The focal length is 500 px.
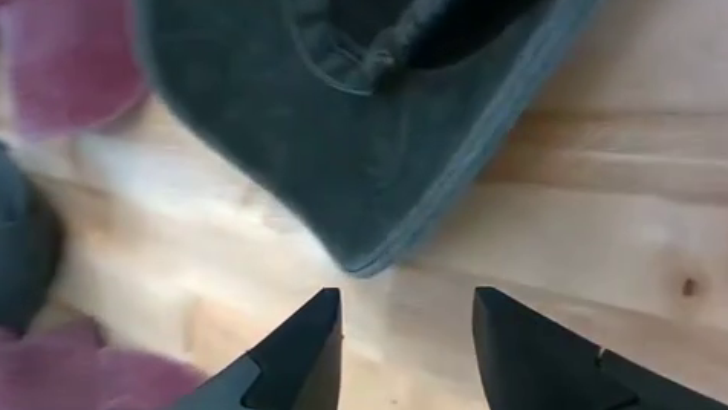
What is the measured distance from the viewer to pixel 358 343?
19.6 centimetres

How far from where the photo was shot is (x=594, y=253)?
0.473ft

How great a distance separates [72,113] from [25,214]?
0.096m

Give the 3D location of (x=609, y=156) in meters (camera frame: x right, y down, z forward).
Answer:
(0.070, -0.014, 0.142)

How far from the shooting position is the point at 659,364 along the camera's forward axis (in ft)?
0.437

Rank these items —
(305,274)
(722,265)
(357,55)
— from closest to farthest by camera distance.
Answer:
(722,265), (357,55), (305,274)

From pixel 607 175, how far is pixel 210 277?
0.190 metres

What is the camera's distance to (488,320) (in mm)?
96

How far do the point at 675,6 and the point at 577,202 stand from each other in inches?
2.25

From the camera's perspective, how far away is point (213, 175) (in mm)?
250

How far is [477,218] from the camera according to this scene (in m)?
0.166

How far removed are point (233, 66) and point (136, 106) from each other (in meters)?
0.127

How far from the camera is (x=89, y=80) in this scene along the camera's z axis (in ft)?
0.888

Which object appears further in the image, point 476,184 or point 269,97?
point 269,97

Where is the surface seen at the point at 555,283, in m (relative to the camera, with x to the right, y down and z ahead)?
(0.059, 0.024, 0.150)

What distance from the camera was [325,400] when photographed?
0.267 ft

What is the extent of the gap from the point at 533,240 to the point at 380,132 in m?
0.065

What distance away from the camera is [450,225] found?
0.566 ft

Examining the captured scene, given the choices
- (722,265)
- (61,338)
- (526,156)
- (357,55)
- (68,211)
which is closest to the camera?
(722,265)

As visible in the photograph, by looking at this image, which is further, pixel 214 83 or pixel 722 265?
pixel 214 83

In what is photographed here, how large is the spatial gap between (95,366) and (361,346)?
187 mm

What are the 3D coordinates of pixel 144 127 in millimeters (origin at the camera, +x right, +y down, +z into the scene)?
(-126, -44, 288)
